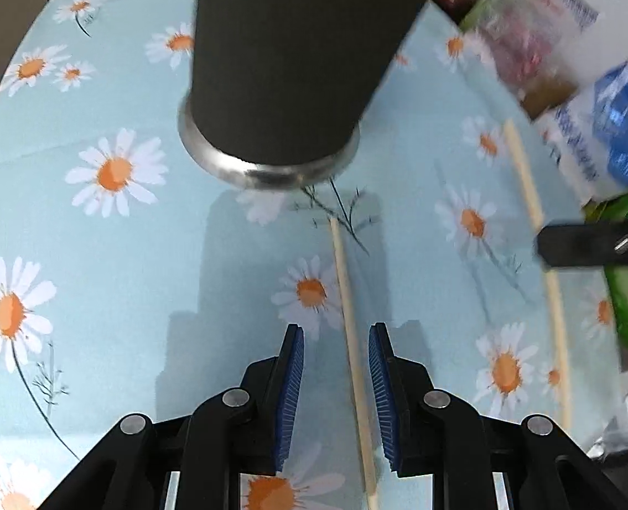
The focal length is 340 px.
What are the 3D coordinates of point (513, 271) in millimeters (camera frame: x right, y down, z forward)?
(144, 13, 217)

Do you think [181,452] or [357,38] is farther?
[357,38]

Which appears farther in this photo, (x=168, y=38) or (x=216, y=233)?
(x=168, y=38)

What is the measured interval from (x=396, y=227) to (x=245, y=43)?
0.136 m

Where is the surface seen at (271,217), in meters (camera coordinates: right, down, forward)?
(-0.023, -0.020, 0.184)

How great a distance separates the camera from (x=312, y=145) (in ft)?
0.576

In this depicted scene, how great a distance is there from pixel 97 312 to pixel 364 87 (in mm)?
169

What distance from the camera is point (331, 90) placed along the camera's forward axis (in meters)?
0.140

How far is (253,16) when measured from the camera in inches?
4.06

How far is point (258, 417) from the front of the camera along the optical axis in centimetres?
7.7

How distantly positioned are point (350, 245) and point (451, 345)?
0.272 feet

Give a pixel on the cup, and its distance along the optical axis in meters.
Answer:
(292, 35), 0.108 meters

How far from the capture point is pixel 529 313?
20.6 cm

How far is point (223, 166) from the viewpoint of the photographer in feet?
0.597

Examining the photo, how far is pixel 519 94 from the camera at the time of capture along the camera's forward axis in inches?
10.53

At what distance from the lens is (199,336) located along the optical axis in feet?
0.493

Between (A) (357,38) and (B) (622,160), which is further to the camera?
(B) (622,160)

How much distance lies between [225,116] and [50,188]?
0.114m
